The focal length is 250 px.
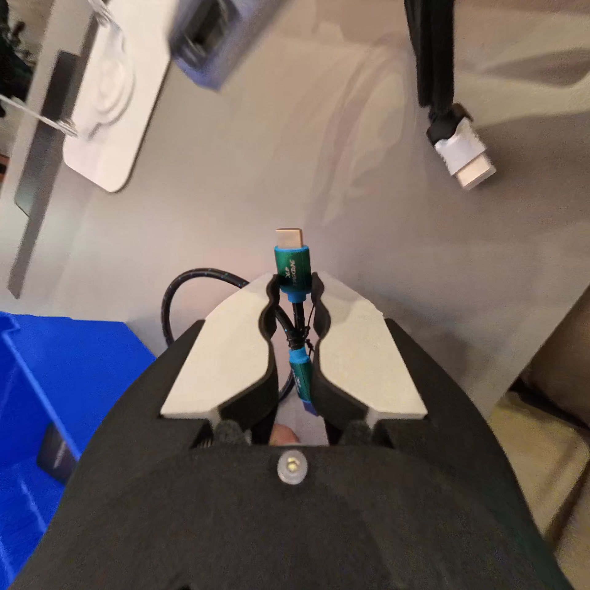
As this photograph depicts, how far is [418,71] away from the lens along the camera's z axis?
10.8 centimetres

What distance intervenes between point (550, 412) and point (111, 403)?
0.34 metres

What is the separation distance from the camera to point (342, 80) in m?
0.19

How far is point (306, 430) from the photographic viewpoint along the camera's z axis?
0.631ft

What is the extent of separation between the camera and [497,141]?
5.87 inches

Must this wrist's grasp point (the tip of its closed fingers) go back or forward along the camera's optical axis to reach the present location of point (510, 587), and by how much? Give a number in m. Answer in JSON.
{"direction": "back", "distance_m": 0.107}

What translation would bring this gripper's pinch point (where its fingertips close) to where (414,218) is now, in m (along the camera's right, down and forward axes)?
(0.080, -0.041, 0.024)

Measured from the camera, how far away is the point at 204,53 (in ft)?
0.22

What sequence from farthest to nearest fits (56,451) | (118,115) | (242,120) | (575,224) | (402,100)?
(118,115) → (56,451) → (242,120) → (402,100) → (575,224)

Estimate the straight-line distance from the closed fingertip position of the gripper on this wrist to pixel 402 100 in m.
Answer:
0.15

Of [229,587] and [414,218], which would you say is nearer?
[229,587]

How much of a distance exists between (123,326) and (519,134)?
37.6 centimetres

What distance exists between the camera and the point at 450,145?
0.15 metres

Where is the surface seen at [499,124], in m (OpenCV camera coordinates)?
(0.123, -0.103, 0.149)

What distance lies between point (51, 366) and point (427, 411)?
0.24 meters

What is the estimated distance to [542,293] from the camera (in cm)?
13.8

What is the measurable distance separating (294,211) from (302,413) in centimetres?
16.2

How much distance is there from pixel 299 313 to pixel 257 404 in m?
0.08

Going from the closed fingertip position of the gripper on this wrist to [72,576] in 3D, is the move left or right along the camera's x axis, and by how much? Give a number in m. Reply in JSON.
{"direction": "left", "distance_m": 0.033}

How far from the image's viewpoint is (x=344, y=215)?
18.7 centimetres

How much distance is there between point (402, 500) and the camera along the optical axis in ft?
0.15

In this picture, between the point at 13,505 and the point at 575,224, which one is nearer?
the point at 575,224

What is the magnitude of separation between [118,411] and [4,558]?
0.33 meters

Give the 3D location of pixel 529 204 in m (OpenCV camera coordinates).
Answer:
(0.134, -0.052, 0.142)

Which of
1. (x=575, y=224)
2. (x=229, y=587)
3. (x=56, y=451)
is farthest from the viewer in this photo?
(x=56, y=451)

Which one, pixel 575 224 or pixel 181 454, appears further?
pixel 575 224

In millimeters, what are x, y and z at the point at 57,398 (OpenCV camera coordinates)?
(-154, 67, 161)
